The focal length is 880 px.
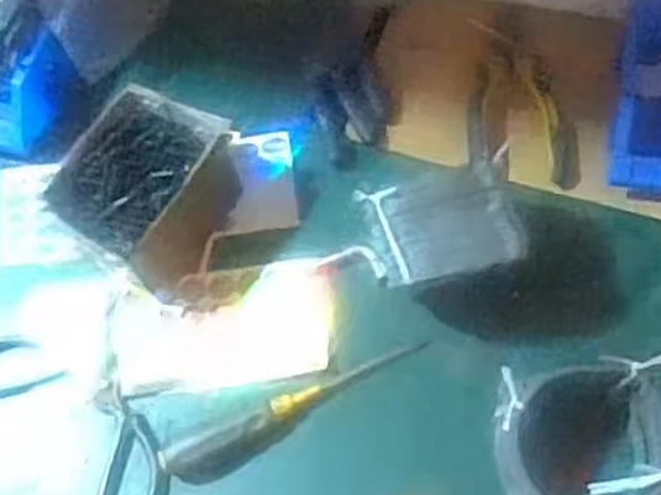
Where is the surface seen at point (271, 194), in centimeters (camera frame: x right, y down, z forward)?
(-5.4, -4.8, 80.2)

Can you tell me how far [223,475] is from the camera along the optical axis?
698 mm

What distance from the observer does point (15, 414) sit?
737 mm

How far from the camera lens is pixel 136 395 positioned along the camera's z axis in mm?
727

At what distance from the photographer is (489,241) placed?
0.648 meters

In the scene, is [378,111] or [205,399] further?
[378,111]

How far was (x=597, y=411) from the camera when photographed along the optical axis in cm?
67.8

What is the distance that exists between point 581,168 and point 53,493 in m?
0.518

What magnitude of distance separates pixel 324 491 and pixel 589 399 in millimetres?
225

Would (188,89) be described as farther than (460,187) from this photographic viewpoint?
Yes

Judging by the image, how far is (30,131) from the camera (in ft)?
2.706

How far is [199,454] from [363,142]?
30.9cm

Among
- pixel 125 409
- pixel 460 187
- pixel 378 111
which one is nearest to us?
pixel 460 187

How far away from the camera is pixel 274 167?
31.80 inches

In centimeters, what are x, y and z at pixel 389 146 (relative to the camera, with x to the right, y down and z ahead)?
(5.4, -9.2, 79.1)

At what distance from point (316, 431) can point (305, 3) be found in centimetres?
38.7

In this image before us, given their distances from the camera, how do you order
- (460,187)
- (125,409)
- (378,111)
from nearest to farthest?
(460,187) → (125,409) → (378,111)

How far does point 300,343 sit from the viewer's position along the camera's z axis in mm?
719

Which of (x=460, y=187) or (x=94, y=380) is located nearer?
(x=460, y=187)

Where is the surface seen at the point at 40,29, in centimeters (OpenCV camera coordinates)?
(-25.3, -19.1, 78.2)

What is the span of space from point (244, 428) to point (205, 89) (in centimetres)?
33.1

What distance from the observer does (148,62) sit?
844 mm

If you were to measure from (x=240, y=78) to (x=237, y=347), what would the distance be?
10.35 inches
